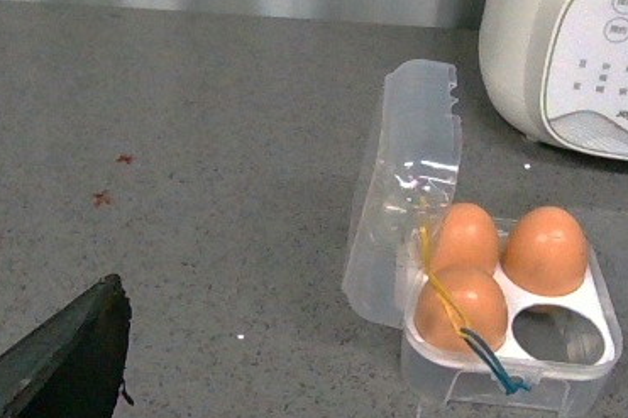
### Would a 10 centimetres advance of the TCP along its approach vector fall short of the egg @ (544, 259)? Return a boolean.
true

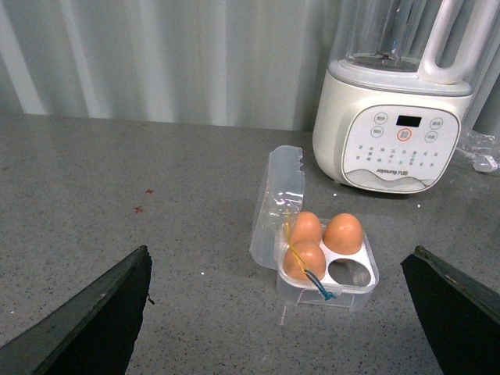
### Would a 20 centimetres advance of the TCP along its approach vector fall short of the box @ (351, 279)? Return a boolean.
false

